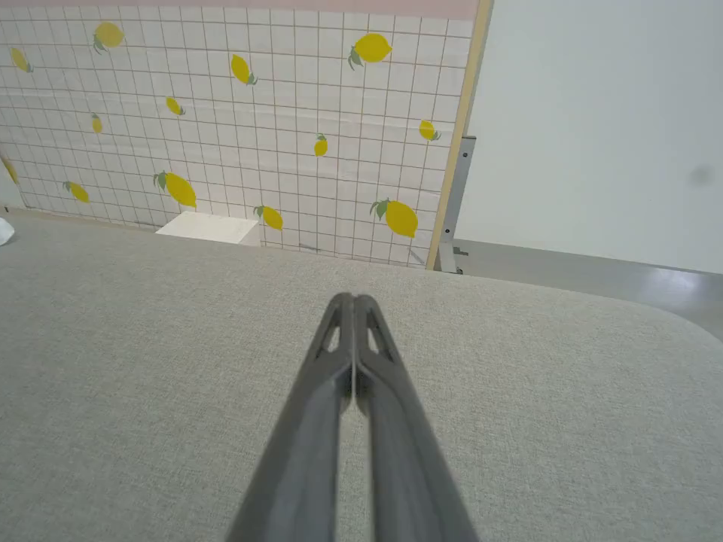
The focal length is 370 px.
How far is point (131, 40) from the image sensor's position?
30.60 inches

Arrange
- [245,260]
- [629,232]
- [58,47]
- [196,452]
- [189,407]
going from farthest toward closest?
[629,232]
[58,47]
[245,260]
[189,407]
[196,452]

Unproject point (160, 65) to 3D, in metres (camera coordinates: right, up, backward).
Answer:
(-0.454, 0.464, -0.799)

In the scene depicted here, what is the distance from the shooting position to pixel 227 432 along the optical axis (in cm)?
22.9

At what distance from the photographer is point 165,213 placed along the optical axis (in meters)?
1.015

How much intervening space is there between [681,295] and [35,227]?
147.4cm

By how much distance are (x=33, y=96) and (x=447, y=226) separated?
45.55 inches

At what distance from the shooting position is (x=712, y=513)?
0.230m

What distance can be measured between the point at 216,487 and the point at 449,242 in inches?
38.79

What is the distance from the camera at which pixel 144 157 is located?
0.929 m

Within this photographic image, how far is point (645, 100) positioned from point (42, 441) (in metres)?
1.163

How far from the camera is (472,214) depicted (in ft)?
3.486

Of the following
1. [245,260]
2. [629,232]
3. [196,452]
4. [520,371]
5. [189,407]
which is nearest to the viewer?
[196,452]

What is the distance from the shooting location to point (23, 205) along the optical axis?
107.7 centimetres

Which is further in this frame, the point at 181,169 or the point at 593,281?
the point at 593,281

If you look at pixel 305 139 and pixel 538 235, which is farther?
pixel 538 235

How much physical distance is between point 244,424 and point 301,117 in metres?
0.731

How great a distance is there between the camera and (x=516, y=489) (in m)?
0.223

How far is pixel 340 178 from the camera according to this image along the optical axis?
2.872ft

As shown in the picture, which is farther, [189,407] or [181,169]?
[181,169]

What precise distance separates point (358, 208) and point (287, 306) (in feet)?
1.969

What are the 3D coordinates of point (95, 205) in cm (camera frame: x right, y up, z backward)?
(-78.7, 19.3, -104.1)

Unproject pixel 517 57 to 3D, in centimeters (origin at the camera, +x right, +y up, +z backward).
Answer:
(35.2, 48.2, -84.7)
